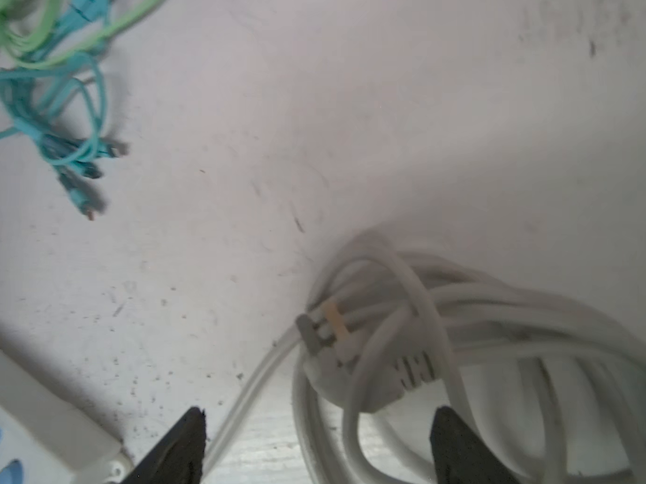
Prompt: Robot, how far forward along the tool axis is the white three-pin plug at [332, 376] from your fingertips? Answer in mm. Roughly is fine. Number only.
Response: 27

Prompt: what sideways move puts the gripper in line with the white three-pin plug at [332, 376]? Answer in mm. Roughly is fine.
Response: 6 to the right

